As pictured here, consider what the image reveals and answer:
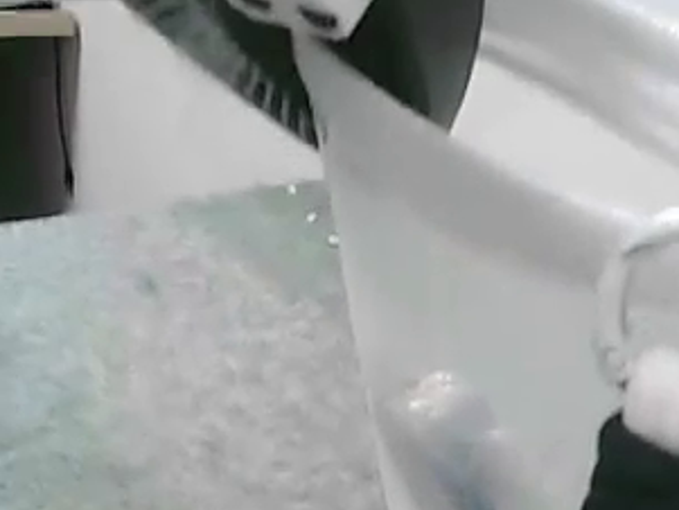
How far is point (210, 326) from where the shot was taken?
1.523 feet

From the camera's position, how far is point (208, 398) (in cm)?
41.3

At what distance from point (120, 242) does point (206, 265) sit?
0.049 meters

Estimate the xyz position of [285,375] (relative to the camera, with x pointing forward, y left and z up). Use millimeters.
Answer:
(428, 22, -50)

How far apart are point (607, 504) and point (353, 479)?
10.52 inches

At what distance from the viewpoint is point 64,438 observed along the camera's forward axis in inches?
15.36

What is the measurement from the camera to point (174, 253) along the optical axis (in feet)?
1.738

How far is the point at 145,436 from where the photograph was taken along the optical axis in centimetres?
39.0

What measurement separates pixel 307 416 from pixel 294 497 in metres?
0.049

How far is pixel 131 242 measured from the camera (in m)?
0.540

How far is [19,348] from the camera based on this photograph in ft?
1.484

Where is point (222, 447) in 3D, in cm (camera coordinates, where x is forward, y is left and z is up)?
(38.3, 4.3, -7.1)

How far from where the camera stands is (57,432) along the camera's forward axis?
39.4 cm

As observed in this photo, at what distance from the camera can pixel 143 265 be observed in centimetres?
51.9

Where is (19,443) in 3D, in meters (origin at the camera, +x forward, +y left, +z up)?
(0.389, 0.115, -0.069)
